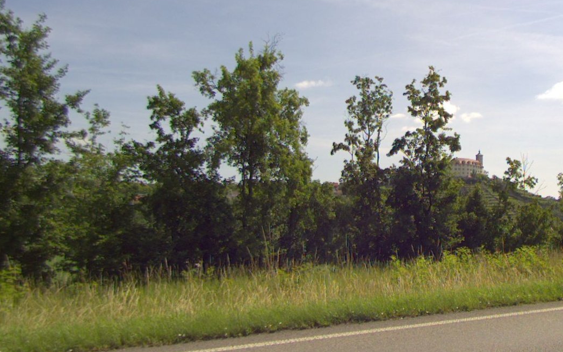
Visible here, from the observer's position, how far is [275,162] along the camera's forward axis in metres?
21.7

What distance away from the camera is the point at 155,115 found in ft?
72.4

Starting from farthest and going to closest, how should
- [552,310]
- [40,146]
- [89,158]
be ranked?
1. [89,158]
2. [40,146]
3. [552,310]

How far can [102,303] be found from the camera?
13212mm

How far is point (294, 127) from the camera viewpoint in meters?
23.7

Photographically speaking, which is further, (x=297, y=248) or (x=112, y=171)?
(x=297, y=248)

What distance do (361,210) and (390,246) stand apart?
3.34 meters

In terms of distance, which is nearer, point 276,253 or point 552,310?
point 552,310

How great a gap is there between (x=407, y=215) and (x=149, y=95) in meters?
11.8

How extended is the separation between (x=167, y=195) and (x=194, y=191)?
992 mm

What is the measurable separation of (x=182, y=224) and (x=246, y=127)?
4556 millimetres

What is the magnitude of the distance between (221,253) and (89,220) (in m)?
4.68

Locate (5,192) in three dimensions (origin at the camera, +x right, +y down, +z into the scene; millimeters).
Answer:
(-8481, 530, 18469)

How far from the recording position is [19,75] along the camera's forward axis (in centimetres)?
1700

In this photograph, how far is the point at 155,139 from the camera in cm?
2267

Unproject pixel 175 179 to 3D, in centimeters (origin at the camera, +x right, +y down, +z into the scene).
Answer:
(-374, 12, 2024)

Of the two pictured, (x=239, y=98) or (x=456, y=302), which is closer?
(x=456, y=302)

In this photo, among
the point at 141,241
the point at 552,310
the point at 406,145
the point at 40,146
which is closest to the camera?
the point at 552,310

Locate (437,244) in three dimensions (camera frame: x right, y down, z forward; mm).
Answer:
(7399, 3118, 24222)

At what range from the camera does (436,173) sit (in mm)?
25339

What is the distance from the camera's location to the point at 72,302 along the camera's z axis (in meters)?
12.0

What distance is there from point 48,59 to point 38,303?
8544mm

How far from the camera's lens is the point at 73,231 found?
18.6 meters
